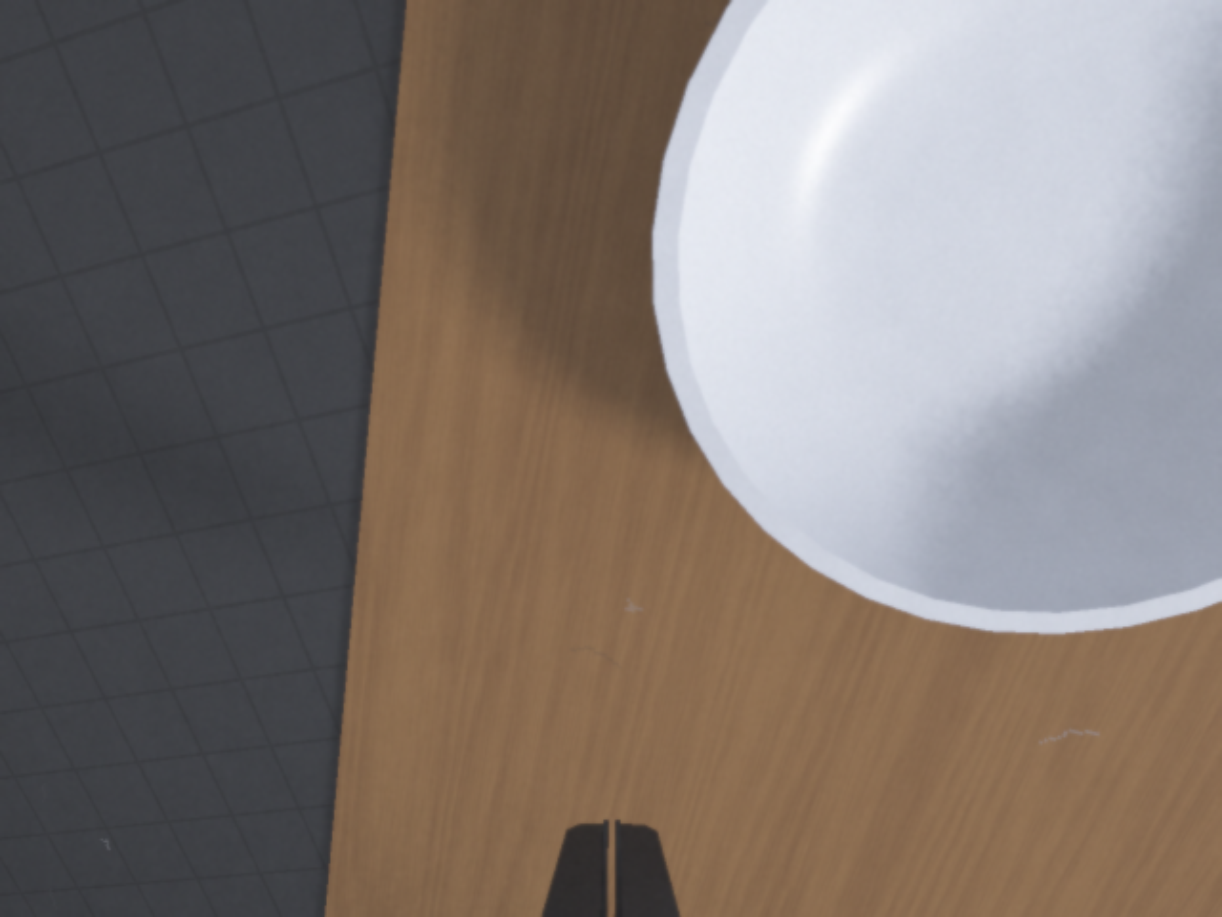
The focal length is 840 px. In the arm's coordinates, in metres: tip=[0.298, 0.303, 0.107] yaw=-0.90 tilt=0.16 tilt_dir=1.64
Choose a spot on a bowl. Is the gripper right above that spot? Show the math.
Bowl: at (959, 298)
Going straight down, the gripper lands at: (645, 655)
Offset right in the picture ≈ 0.042 m
Offset up in the picture ≈ 0.062 m
Picture right, in the arm's axes = (cos(yaw), sin(yaw)) = (cos(-0.90), sin(-0.90)) = (0.622, -0.783)
Picture up, in the arm's axes = (-sin(yaw), cos(yaw)) = (0.783, 0.622)
Move = offset right * picture right + offset up * picture up = 0.042 * (0.622, -0.783) + 0.062 * (0.783, 0.622) = (0.075, 0.006) m
New position = tip + move = (0.298, 0.303) + (0.075, 0.006) = (0.373, 0.309) m
Distance to move = sqrt(0.075^2 + 0.006^2) = 0.075 m
Lined up (within 0.02 m)? 0.075 >= 0.02, so no
